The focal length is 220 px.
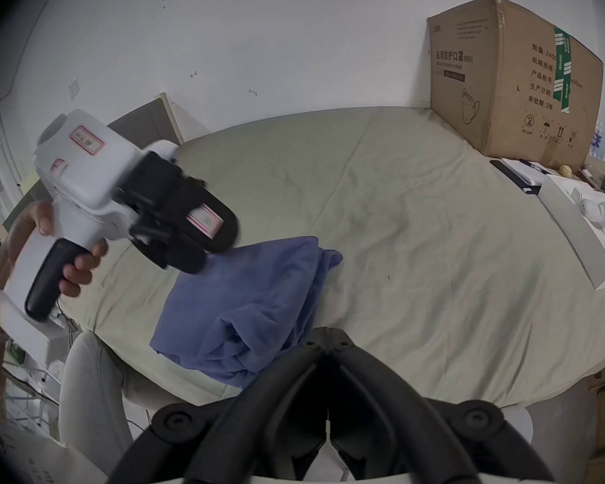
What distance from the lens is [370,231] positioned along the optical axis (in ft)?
1.07

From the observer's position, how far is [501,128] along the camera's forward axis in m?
0.37

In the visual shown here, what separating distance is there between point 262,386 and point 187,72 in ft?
4.82

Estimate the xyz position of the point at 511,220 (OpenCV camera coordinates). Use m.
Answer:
(0.384, -0.040, 0.274)

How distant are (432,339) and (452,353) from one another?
2.9 cm

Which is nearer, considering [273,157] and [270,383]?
[270,383]

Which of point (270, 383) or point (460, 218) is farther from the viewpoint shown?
point (460, 218)

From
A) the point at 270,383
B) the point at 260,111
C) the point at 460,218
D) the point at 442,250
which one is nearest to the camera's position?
the point at 270,383

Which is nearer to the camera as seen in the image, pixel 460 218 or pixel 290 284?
pixel 290 284

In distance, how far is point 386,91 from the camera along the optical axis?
84.9cm

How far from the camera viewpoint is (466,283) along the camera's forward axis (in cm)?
22.8

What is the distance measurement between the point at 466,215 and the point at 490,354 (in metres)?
0.24

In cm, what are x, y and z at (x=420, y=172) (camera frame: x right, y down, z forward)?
(25.9, -15.6, 41.8)

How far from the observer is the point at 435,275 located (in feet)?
0.82

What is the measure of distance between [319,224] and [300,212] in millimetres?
52

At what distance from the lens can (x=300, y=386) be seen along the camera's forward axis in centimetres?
6.6

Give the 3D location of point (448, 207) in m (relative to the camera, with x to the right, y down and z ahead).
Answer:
(0.261, -0.062, 0.329)

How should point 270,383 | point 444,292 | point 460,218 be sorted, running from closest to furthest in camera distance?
point 270,383 < point 444,292 < point 460,218

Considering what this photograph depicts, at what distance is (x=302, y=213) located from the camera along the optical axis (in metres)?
0.39

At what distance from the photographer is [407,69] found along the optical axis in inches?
29.04

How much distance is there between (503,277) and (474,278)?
0.05 meters

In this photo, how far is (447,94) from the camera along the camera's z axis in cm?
60.8

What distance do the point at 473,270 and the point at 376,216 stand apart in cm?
17.8
